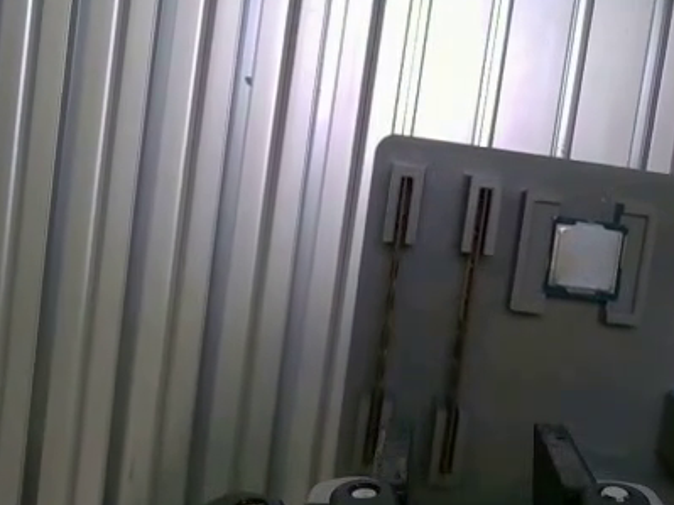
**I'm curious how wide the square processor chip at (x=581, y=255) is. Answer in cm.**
3.4

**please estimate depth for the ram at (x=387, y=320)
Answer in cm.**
32.2

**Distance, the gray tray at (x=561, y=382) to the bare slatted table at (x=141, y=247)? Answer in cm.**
21.7

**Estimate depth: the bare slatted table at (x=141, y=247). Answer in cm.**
32.4

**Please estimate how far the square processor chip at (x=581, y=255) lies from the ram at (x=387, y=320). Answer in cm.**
9.7

